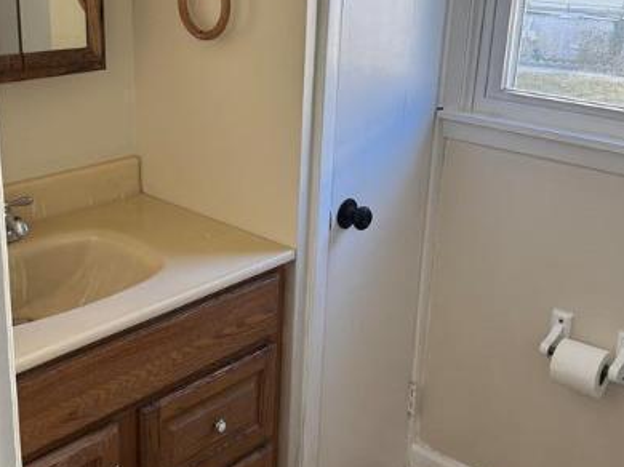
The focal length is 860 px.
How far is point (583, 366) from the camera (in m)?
1.951
